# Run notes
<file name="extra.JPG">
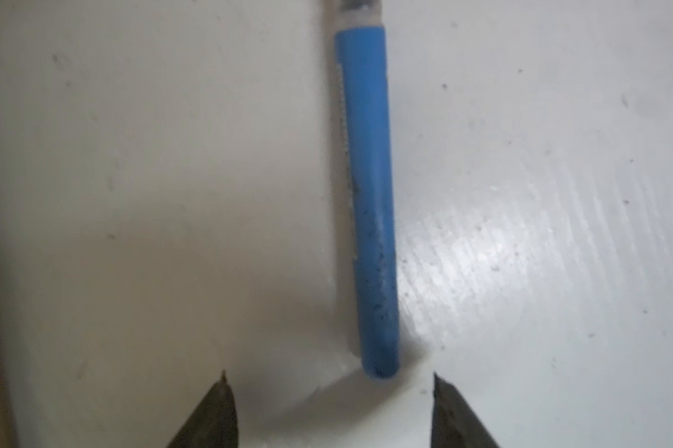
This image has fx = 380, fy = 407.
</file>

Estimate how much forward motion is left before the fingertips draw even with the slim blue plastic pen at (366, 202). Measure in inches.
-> 0.7 in
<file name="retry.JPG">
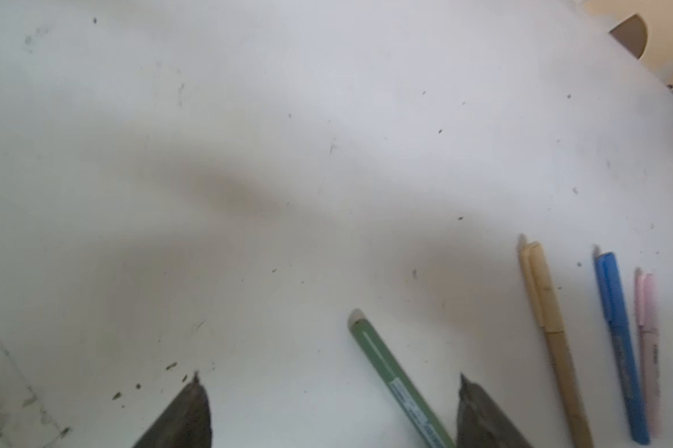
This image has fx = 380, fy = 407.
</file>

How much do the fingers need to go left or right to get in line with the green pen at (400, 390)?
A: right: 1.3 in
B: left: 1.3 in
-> A
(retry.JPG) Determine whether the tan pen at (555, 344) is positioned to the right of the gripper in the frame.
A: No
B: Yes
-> B
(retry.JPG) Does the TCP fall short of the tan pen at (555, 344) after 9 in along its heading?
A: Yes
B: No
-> B
